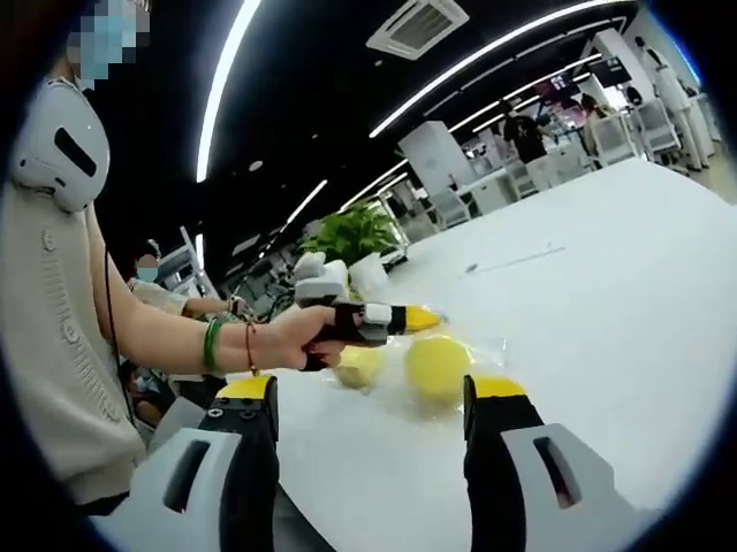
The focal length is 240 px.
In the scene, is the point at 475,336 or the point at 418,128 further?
the point at 418,128

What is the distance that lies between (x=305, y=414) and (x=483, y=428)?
40.4cm

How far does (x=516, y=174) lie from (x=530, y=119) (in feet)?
2.51

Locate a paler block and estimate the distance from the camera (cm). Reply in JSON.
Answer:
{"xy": [358, 366], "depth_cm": 37.6}

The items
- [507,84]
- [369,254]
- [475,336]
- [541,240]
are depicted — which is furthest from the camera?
[507,84]

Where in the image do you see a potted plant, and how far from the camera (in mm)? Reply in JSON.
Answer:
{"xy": [351, 236], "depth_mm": 859}

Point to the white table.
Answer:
(622, 288)

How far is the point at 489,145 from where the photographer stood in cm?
461.6

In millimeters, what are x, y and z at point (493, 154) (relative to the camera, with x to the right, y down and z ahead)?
(2789, -2670, 4542)

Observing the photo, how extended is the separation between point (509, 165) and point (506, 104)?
2.589 feet

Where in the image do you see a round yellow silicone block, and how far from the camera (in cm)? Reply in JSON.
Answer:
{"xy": [435, 366], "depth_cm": 26.3}

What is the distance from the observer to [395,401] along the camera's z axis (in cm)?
29.9

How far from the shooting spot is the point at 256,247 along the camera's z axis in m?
5.42

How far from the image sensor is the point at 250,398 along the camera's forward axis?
8.1 cm

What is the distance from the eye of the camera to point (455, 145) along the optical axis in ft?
16.03

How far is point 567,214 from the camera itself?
47.5 cm

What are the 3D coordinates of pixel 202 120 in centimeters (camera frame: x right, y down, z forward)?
(-156.1, -141.3, 151.3)

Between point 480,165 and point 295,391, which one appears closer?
point 295,391

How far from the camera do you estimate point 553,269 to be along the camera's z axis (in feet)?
1.11

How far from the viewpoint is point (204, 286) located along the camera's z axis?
2027 mm

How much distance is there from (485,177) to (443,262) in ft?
9.16
